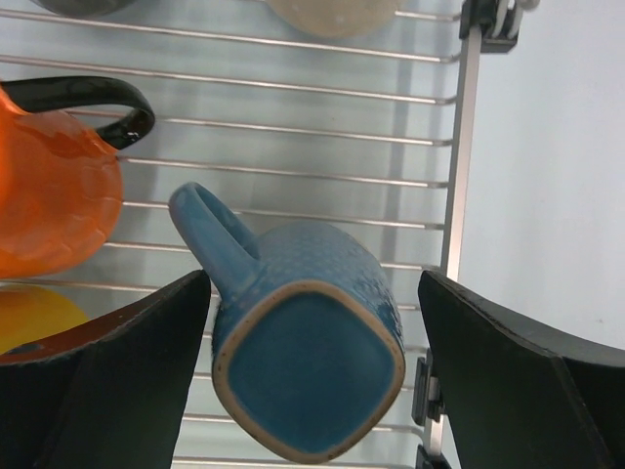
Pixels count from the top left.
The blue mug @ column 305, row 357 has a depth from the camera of eleven centimetres.
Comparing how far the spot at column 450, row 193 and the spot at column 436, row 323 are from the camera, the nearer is the spot at column 436, row 323.
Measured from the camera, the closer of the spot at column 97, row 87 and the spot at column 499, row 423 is the spot at column 499, row 423.
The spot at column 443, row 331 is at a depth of twelve centimetres.
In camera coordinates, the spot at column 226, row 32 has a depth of twenty-four centimetres.
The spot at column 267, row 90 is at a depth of twenty-five centimetres.
